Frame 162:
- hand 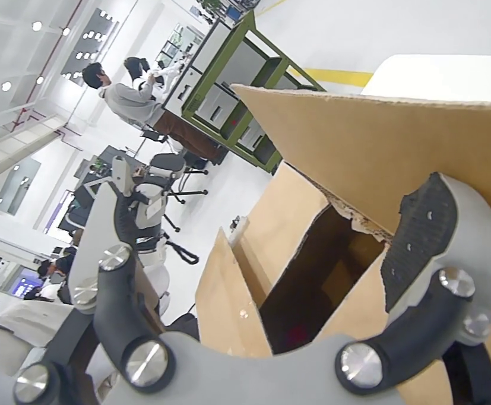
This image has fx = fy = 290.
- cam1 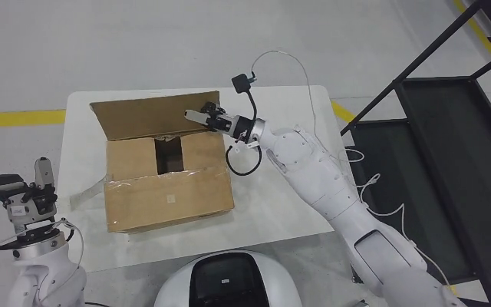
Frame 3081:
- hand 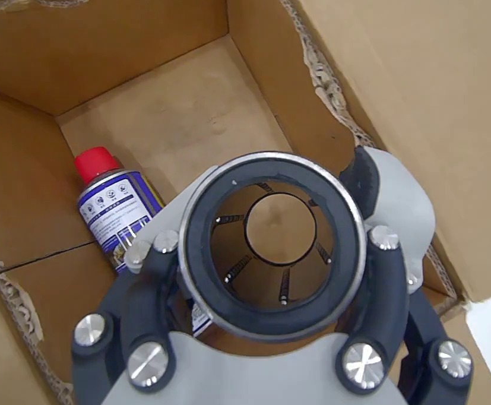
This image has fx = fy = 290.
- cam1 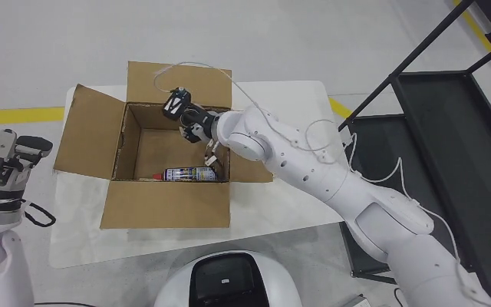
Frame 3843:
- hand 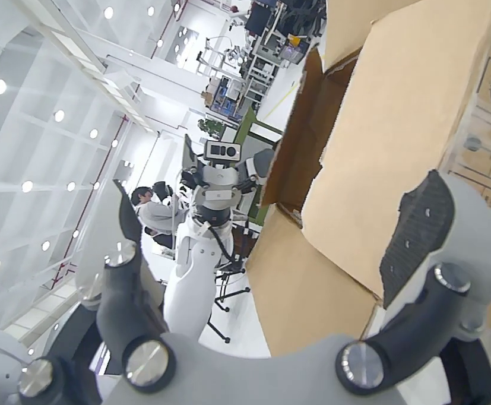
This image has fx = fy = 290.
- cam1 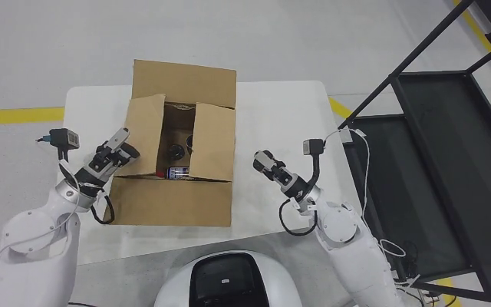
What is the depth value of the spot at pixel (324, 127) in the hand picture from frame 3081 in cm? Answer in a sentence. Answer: It's about 20 cm away.
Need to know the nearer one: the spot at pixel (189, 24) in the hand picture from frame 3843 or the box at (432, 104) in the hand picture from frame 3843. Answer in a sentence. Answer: The box at (432, 104) in the hand picture from frame 3843 is closer to the camera.
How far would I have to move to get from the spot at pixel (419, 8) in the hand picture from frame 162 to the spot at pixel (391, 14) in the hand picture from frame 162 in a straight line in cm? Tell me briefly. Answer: Best guess: 25 cm.
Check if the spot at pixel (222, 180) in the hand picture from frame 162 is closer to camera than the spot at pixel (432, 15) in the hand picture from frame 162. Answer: no
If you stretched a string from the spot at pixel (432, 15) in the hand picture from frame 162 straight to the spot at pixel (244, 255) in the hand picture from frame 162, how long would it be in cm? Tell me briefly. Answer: 182 cm or so.
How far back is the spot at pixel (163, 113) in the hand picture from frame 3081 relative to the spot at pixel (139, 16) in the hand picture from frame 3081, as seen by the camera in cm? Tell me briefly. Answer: Looks like 9 cm.
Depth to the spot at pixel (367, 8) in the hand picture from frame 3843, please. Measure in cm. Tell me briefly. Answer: Around 29 cm.
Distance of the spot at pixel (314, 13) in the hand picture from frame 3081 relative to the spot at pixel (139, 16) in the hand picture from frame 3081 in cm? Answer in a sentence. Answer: I get 15 cm.
